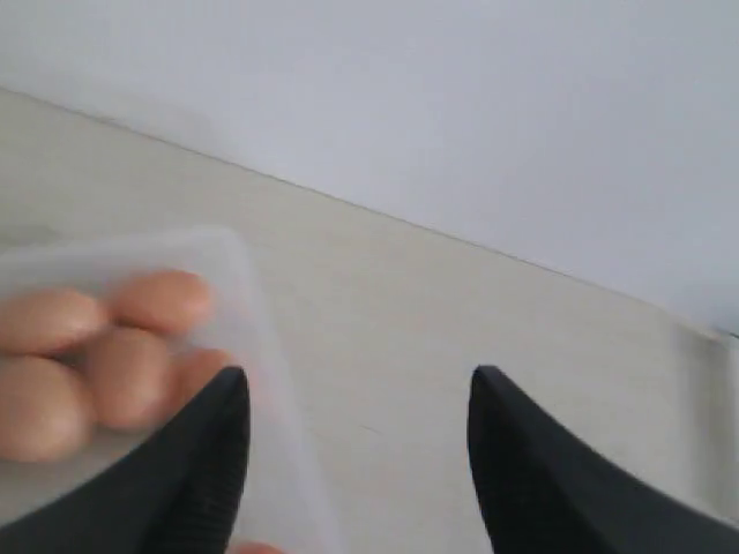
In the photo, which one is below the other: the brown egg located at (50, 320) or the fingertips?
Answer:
The fingertips.
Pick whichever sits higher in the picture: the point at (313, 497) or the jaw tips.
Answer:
The jaw tips.
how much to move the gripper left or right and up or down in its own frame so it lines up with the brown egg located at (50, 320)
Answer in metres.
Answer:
Left 0.160 metres / down 0.062 metres.
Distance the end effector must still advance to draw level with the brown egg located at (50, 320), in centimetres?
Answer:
Approx. 16.3 centimetres.
